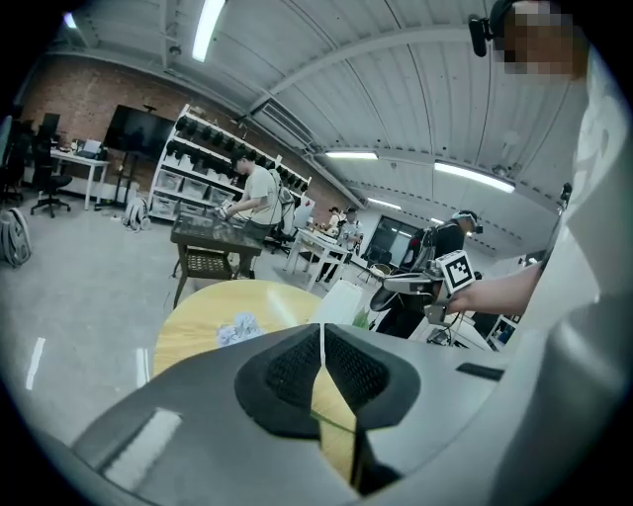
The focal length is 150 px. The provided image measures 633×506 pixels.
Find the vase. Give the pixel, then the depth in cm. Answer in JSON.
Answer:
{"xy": [340, 301], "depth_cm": 23.4}

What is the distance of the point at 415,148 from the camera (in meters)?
2.01

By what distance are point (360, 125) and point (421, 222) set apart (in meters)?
3.62

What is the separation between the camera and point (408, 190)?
359.2 cm

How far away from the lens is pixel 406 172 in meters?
2.85

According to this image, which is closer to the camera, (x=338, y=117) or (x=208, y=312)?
(x=208, y=312)

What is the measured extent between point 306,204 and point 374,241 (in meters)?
2.68

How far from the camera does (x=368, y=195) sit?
4.64 m

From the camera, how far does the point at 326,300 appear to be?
24.7cm

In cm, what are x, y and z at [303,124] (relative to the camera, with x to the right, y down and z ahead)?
(-31.0, -253.3, 244.6)

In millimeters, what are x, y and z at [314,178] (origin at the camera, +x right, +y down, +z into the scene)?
(-144, -2224, 4309)

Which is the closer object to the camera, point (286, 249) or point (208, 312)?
point (208, 312)

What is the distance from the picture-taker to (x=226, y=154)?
2166mm

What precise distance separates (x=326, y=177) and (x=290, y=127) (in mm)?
2050

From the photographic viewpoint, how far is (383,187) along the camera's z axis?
4266mm

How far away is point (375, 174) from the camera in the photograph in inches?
145.25

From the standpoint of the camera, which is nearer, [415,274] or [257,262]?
[415,274]

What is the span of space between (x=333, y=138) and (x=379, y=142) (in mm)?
1074
